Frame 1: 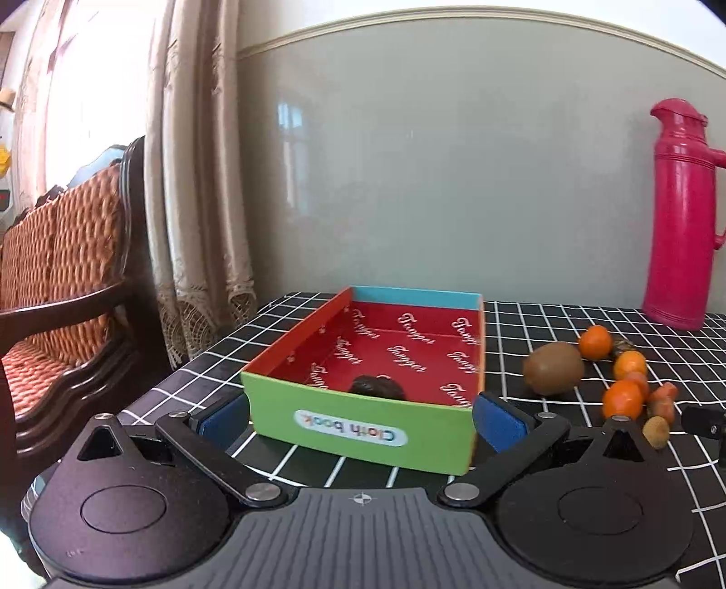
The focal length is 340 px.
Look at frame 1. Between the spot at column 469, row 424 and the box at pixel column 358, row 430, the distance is 7 cm.
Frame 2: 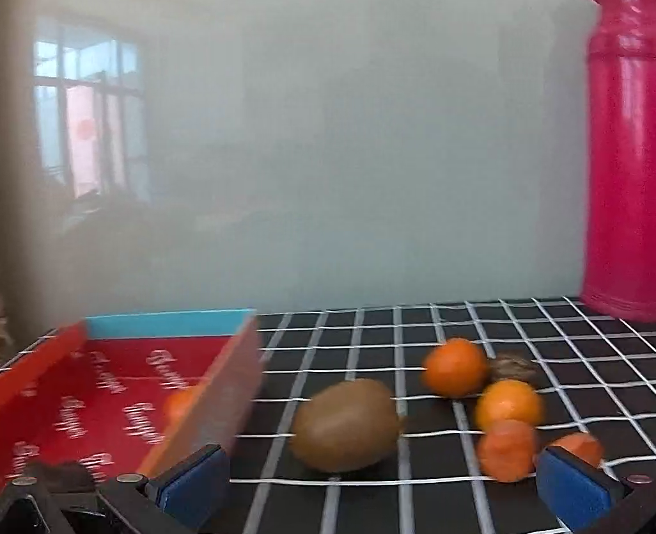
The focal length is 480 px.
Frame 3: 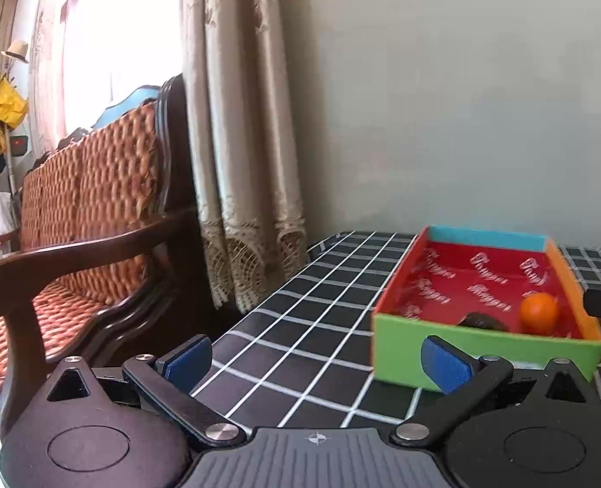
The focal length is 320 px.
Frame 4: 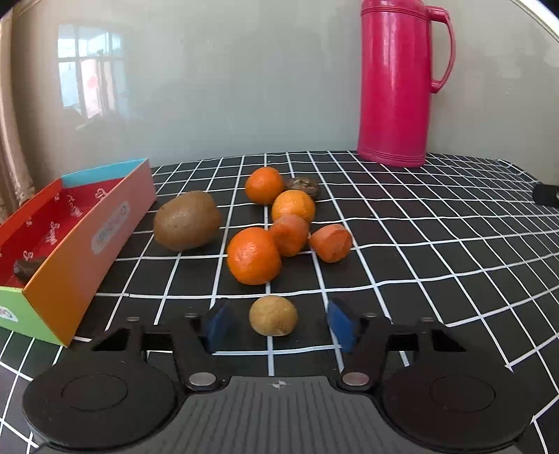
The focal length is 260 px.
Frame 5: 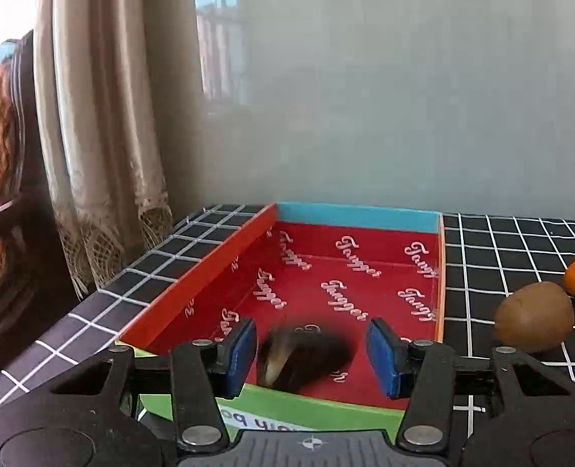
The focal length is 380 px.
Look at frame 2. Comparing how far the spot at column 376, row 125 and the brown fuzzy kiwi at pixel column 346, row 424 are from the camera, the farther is the spot at column 376, row 125.
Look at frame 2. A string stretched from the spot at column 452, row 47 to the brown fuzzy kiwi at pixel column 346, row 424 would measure 44 cm.
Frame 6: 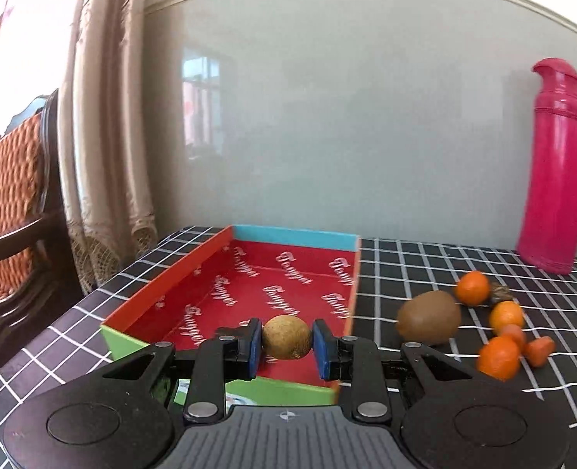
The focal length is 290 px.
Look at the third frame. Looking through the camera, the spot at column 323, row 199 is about 69 cm away.
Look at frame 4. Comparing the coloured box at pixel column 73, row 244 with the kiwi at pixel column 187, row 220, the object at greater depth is the kiwi.
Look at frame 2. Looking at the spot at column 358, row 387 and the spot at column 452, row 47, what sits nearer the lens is the spot at column 358, row 387.
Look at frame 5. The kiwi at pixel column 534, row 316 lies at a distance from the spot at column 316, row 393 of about 16 cm.
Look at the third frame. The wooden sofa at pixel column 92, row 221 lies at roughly 83 cm from the camera.
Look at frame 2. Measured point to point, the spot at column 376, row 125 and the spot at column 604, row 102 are 25 cm apart.
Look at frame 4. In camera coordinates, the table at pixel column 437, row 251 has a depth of 22 cm.
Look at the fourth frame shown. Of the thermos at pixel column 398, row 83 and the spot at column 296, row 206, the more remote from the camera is the thermos at pixel column 398, row 83.
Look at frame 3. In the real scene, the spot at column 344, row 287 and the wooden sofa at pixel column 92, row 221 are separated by 81 cm, point to point.
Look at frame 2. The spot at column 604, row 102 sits 42 cm from the camera.
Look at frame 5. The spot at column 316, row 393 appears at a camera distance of 23 cm.
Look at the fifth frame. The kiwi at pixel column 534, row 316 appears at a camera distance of 21 cm.
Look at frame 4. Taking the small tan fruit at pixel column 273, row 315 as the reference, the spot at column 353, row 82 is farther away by 29 cm.
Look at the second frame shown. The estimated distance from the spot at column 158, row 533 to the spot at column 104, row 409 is 32 cm.
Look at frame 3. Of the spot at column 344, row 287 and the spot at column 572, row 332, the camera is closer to the spot at column 572, row 332.
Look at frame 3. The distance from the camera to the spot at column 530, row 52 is 40 cm.
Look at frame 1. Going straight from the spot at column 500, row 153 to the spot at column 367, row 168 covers 24 cm.
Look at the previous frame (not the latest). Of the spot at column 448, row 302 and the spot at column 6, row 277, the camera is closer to the spot at column 448, row 302.
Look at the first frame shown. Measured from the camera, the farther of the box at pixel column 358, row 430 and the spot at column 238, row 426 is the box at pixel column 358, row 430.
